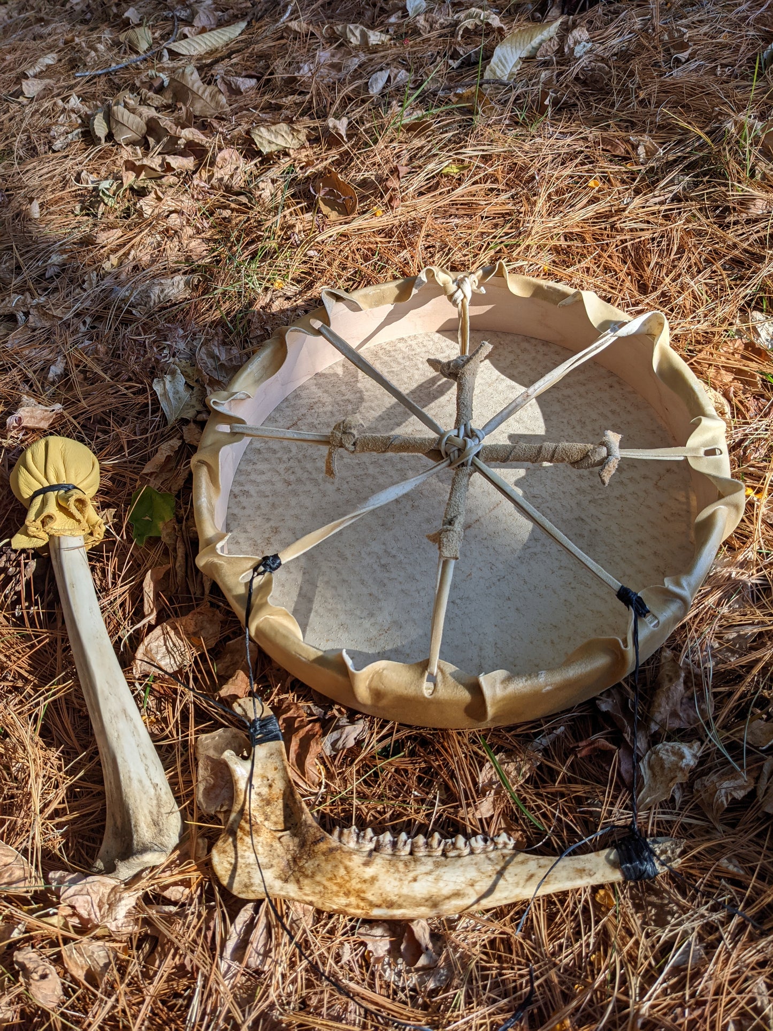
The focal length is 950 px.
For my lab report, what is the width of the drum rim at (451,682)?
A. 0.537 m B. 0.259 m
B.
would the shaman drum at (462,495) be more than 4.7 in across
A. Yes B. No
A.
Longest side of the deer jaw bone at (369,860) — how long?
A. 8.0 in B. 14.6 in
A.
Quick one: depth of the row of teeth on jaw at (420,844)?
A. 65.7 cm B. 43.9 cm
B.
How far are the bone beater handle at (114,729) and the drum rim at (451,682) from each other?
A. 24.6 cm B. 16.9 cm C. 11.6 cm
B.
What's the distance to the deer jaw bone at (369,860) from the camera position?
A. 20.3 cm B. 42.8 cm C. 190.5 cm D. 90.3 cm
B.
